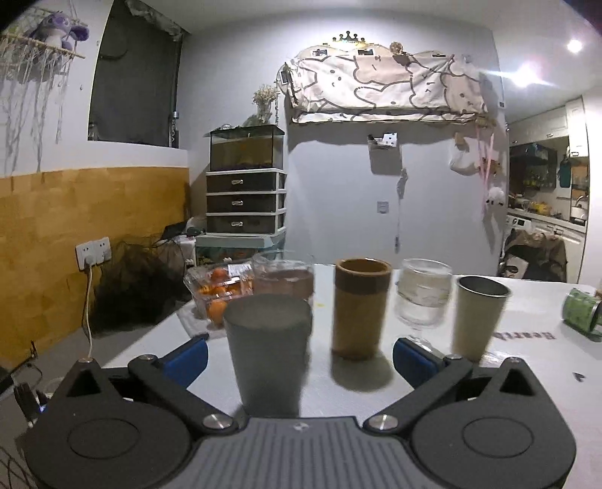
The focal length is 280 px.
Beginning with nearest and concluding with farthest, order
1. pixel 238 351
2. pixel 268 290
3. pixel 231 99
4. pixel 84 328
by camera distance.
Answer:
pixel 238 351 < pixel 268 290 < pixel 84 328 < pixel 231 99

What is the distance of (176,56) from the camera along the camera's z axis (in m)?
1.163

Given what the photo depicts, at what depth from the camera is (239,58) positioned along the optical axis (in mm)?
1148

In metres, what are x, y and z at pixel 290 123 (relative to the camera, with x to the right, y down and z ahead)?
(-0.050, -0.726, 1.212)

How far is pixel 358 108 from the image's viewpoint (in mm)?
1092

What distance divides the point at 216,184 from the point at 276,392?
3.575ft

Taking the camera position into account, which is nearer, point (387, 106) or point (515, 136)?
point (387, 106)

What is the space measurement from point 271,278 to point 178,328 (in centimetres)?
20.7

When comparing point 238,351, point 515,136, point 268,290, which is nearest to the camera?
point 238,351

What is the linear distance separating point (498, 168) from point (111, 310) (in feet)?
5.728

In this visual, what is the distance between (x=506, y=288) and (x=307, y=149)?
1140 mm

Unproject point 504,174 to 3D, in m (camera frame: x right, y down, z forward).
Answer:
(1.000, -0.488, 1.044)

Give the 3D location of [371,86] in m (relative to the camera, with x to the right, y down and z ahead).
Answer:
(0.326, -0.862, 1.052)

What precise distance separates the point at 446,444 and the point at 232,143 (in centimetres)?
128.6

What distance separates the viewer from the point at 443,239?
1.219m

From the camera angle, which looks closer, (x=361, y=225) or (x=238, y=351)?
(x=238, y=351)

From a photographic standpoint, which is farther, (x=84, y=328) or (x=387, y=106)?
(x=387, y=106)

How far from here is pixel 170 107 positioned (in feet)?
4.061

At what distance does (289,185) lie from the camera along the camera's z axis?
4.279 ft

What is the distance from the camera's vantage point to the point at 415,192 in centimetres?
119.1

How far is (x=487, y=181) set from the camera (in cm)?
107.1

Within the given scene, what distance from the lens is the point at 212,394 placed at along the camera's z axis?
278mm

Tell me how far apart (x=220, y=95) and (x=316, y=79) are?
518 millimetres
